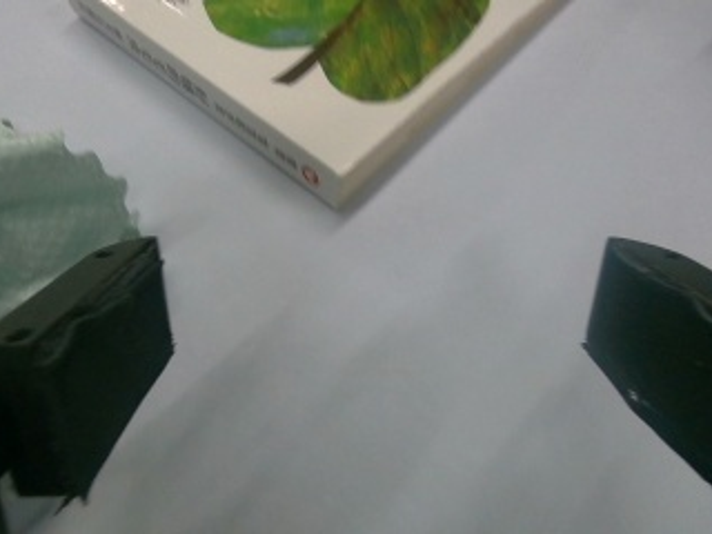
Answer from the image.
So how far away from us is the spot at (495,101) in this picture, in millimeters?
170 mm.
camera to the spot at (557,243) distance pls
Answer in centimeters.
14.6 cm.
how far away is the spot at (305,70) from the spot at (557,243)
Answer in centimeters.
9.4 cm.
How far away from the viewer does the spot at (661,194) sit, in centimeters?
15.7 cm.
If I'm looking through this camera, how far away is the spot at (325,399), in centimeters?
12.3 cm.
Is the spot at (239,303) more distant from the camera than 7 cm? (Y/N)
Y.
